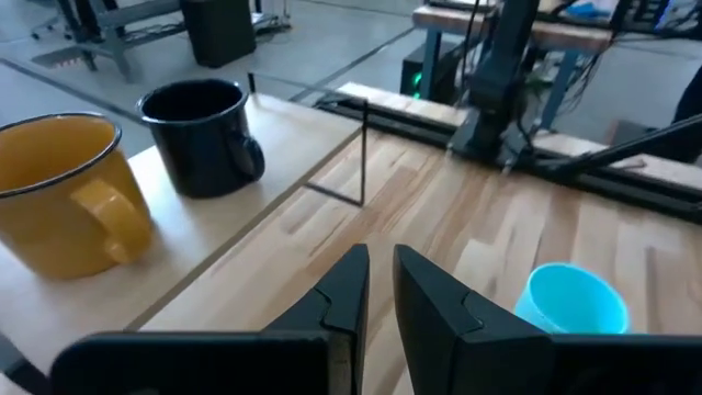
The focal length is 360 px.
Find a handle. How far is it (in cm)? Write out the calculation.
Location: (99, 198)
Opposite edges: (92, 181), (139, 254)
Size in pixels = sqrt((139 - 92)**2 + (254 - 181)**2) = 87 px
Actual size ~ 6.1 cm
Depth = focal length * actual size / size in pixels = 360 * 6.1 / 87 = 25.2 cm
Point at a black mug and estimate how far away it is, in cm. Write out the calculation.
Location: (203, 121)
Opposite edges: (160, 151), (246, 122)
Size in pixels = sqrt((246 - 160)**2 + (151 - 122)**2) = 91 px
Actual size ~ 8.3 cm
Depth = focal length * actual size / size in pixels = 360 * 8.3 / 91 = 32.8 cm
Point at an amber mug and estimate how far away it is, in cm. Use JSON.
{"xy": [74, 210], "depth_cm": 24.6}
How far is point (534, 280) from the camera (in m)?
0.364
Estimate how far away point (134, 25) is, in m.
3.690
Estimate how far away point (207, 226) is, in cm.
33.4
